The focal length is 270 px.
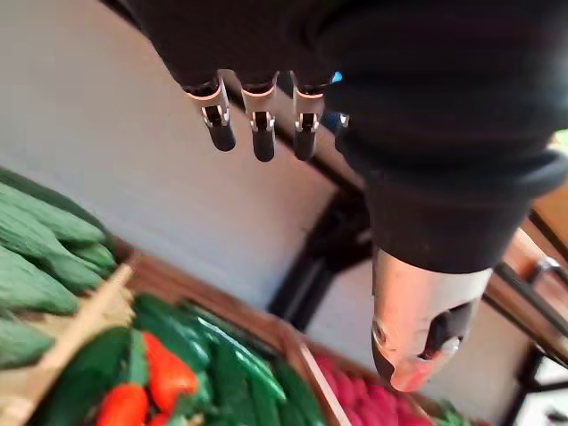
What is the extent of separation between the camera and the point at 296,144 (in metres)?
0.181

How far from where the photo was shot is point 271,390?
0.380m

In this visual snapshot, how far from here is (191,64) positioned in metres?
0.077

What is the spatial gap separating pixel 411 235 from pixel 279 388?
41.5 centimetres

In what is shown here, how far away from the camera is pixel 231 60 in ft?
0.240

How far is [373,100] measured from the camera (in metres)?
0.054

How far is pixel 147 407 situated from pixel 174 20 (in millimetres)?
339

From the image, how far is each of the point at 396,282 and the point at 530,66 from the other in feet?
0.216

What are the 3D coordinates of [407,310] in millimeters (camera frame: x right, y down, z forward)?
(43, 34, 92)

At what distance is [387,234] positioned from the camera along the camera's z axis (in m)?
0.079

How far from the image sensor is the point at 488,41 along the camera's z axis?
0.039 meters

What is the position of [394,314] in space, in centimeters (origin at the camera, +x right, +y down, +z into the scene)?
(4.1, 3.8, 9.7)

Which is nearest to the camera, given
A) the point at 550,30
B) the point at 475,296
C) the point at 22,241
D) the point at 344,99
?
the point at 550,30

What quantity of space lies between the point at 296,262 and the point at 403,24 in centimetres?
78.5

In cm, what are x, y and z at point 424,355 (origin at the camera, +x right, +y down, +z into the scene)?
(5.7, 5.7, 10.5)

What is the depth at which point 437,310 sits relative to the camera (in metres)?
0.087

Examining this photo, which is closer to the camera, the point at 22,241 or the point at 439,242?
the point at 439,242

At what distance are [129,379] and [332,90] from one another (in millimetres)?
346

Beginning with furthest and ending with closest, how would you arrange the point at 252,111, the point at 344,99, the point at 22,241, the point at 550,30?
the point at 22,241 > the point at 252,111 > the point at 344,99 > the point at 550,30

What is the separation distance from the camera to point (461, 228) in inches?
2.59

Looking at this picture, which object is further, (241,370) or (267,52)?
(241,370)

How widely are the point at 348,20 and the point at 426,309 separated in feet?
0.279

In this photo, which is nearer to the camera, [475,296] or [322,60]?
[322,60]
